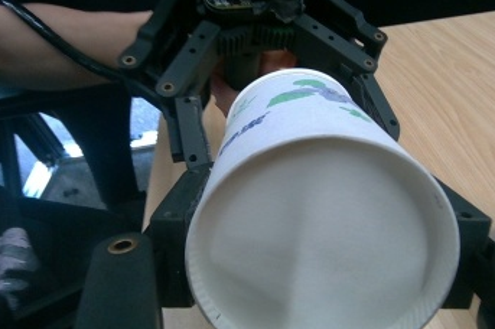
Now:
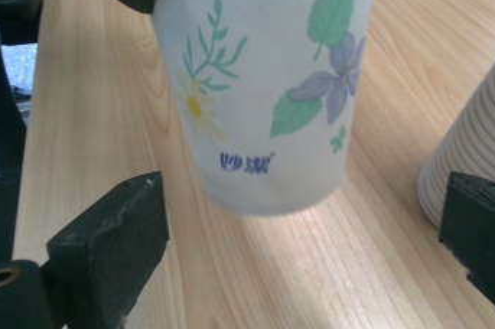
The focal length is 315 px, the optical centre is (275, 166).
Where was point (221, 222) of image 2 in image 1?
hidden
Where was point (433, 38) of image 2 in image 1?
out of view
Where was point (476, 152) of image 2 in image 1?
out of view
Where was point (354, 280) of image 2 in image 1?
out of view
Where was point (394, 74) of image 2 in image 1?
[459, 151]
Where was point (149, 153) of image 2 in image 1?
hidden
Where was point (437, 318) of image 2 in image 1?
out of view
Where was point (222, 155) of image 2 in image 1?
moved
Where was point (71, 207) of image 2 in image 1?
hidden
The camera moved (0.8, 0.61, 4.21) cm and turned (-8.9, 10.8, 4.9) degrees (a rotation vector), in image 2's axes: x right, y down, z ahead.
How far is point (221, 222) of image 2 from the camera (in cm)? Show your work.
Same point in image 1: hidden, so can't triangulate
Depth ~ 19.3 cm
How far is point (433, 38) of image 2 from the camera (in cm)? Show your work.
Same point in image 1: out of view, so can't triangulate
Depth ~ 31.5 cm
